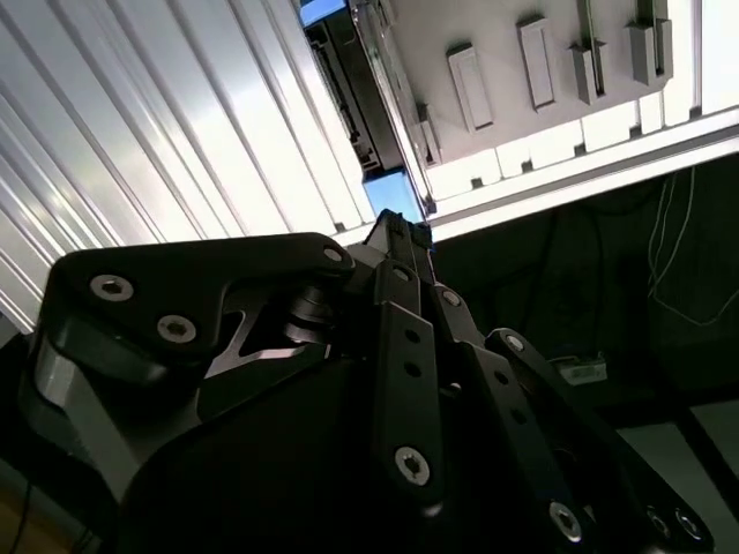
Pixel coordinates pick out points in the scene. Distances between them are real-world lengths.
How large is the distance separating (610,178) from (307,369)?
0.349 m

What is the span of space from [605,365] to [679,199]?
594 mm

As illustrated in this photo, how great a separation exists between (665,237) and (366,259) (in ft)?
4.669

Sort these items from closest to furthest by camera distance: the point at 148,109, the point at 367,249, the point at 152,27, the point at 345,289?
the point at 345,289 → the point at 367,249 → the point at 152,27 → the point at 148,109

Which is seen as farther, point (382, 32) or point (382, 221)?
point (382, 32)

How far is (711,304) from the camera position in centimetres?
139.1

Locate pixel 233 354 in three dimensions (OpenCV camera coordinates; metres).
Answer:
(-0.028, 0.017, 0.095)

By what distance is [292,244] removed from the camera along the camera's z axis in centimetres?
10.8

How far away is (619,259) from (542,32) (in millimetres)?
1205

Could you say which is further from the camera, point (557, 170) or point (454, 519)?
point (557, 170)

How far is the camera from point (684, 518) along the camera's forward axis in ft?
0.275

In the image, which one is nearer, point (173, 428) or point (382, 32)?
point (173, 428)

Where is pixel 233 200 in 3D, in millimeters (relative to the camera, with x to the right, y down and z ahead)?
(-113, -63, 386)

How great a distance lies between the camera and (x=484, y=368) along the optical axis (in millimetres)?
94

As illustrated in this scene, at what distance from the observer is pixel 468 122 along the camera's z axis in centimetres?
32.1

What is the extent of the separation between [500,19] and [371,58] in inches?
6.37

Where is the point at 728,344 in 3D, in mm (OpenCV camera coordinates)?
(1176, 228, 1473)

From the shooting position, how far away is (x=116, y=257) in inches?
3.05

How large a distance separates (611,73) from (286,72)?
22.2cm

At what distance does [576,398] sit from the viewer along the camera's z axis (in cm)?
11.0

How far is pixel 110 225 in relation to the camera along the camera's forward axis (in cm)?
40.7

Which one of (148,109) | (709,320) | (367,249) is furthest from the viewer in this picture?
(709,320)

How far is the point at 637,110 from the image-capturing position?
32.6 cm
